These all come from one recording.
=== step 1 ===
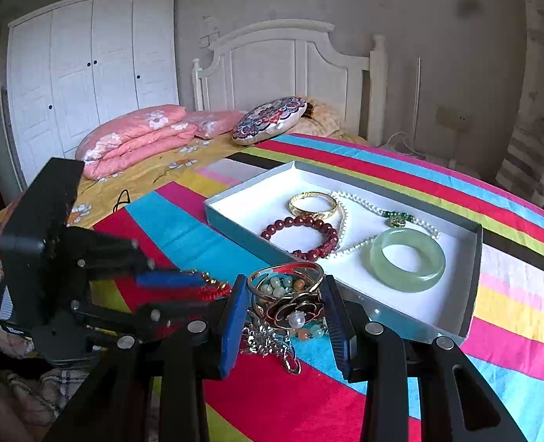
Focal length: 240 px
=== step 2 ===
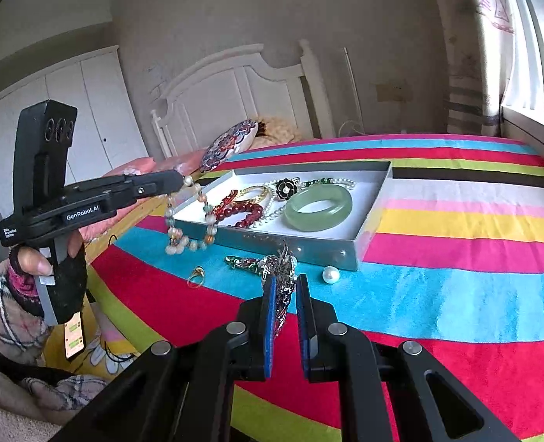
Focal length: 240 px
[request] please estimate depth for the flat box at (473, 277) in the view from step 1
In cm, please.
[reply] 15.5 cm
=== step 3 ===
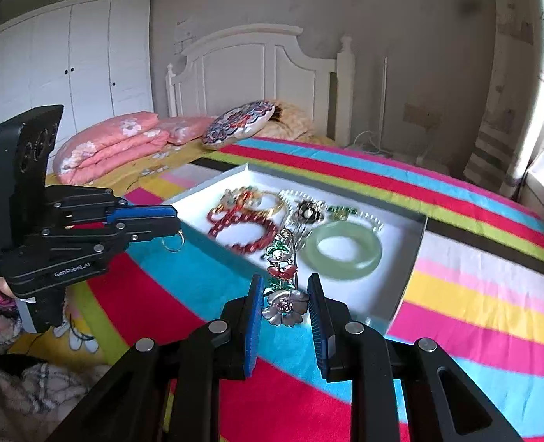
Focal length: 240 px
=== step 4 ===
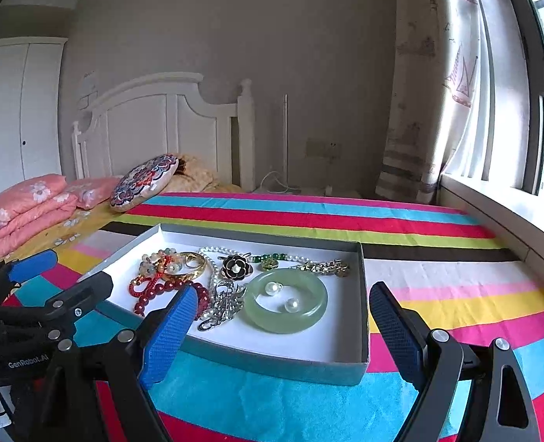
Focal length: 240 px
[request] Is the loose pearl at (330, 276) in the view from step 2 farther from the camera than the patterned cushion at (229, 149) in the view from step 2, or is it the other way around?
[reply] The patterned cushion
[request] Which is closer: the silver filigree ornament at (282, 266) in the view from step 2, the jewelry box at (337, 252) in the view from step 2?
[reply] The silver filigree ornament
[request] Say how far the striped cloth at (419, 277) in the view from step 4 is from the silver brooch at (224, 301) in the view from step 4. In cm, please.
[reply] 22.9 cm
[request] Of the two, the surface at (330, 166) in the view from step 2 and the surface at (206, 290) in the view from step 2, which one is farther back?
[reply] The surface at (330, 166) in the view from step 2
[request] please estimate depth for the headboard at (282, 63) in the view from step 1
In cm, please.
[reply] 120.0 cm
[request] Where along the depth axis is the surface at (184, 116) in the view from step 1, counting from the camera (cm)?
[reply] 126.2 cm
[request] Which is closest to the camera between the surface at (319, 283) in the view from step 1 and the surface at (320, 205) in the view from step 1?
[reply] The surface at (319, 283) in the view from step 1
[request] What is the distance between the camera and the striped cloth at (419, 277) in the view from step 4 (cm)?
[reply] 25.0 cm
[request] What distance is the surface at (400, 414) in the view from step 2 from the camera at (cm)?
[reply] 4.4 cm
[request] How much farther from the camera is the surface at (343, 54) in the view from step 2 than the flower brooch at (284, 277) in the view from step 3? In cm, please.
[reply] 81.1 cm
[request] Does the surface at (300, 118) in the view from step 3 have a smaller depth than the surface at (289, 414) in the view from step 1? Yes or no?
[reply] No
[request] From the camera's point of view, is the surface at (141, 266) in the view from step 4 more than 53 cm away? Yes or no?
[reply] No
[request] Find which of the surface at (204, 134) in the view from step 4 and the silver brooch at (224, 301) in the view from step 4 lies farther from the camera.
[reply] The surface at (204, 134) in the view from step 4
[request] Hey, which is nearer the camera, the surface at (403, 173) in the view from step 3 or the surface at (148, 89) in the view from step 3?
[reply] The surface at (403, 173) in the view from step 3
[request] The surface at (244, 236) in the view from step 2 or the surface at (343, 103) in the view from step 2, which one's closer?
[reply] The surface at (244, 236) in the view from step 2
